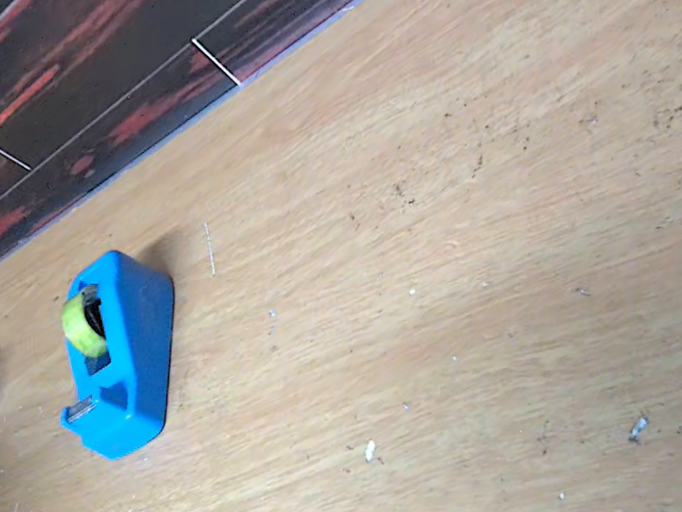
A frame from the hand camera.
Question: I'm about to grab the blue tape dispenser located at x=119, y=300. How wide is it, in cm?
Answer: Roughly 6.7 centimeters.

